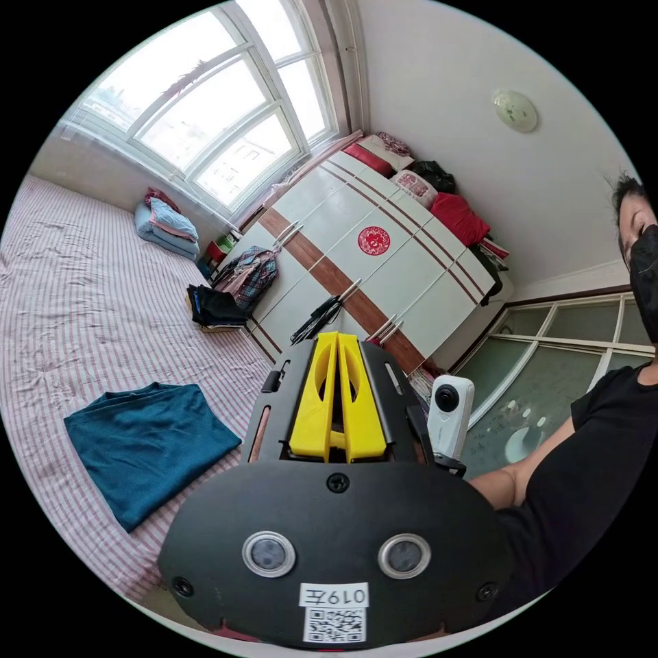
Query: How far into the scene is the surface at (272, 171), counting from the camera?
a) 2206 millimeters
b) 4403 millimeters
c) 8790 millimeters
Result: a) 2206 millimeters
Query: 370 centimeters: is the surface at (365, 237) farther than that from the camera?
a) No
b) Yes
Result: a) No
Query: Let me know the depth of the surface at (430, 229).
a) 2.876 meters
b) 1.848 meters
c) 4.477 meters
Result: b) 1.848 meters
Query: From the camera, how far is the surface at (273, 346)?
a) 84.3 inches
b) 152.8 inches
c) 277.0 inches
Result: a) 84.3 inches
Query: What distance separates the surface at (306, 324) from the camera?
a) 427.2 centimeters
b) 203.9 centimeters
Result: b) 203.9 centimeters
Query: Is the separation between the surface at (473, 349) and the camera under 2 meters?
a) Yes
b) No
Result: b) No
